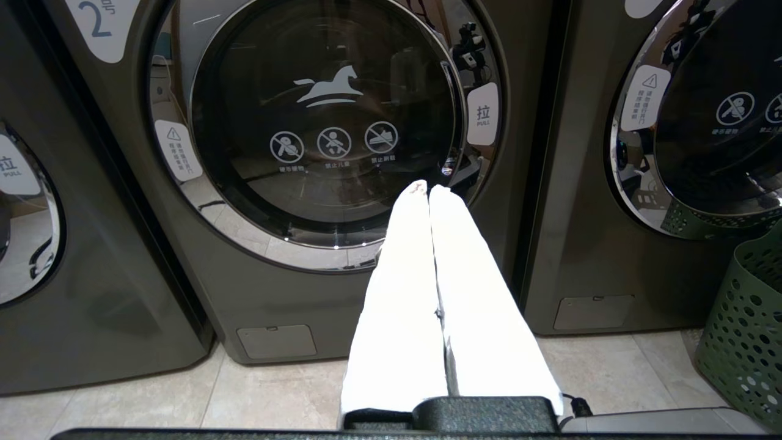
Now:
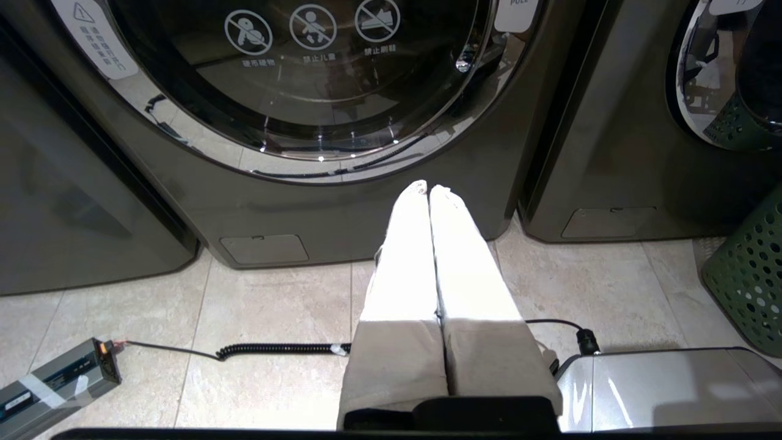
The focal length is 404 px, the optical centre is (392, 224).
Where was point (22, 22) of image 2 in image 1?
[129, 142]
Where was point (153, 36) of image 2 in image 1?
[217, 150]
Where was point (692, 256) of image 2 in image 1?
[683, 347]
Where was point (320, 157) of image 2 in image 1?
[335, 246]
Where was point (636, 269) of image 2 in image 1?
[631, 360]
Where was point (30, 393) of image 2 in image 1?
out of view
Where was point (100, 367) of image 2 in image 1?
out of view
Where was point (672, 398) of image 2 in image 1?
out of view
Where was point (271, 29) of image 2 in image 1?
[303, 144]
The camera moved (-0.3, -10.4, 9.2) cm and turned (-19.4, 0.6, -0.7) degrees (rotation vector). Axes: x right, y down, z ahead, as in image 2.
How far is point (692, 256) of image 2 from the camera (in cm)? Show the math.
Same point in image 1: (683, 347)
Lens distortion: small
With the camera's turn undone = (683, 347) rotated by (19.4, -0.6, 0.7) degrees = (664, 210)
Parallax in y = 210 - 256 = -46 px
Pixels from centre = 210 - 224 = -14 px
Depth = (focal length * move down - pixels from centre * move ahead) / parallax = (404 * (-10.4) - (-14) * 9.2) / (-46) = (-4201.6 - (-128.8)) / (-46) = -4072.8 / (-46) = 88.5 cm
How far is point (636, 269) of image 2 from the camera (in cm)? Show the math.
Same point in image 1: (631, 360)
Lens distortion: small
With the camera's turn undone = (631, 360) rotated by (19.4, -0.6, 0.7) degrees = (612, 221)
Parallax in y = 221 - 269 = -48 px
Pixels from centre = 221 - 224 = -3 px
Depth = (focal length * move down - pixels from centre * move ahead) / parallax = (404 * (-10.4) - (-3) * 9.2) / (-48) = (-4201.6 - (-27.6)) / (-48) = -4174 / (-48) = 87.0 cm
